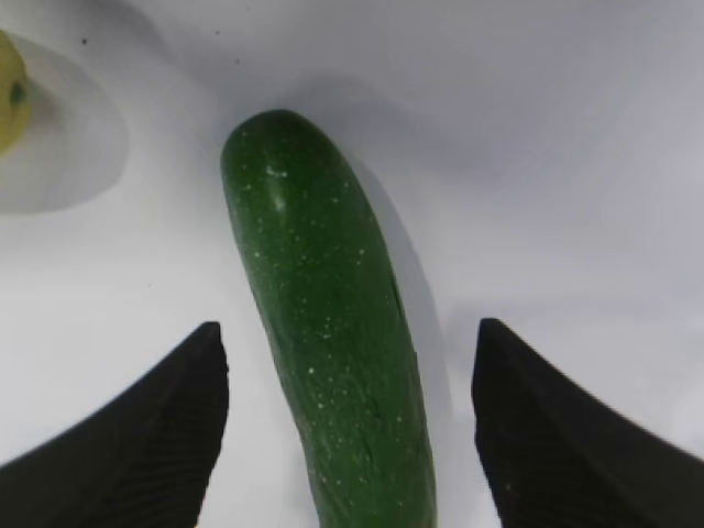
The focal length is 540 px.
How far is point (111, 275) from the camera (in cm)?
16.9
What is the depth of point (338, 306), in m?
0.144
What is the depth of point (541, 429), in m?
0.082
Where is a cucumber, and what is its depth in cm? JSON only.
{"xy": [330, 319], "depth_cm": 14.4}
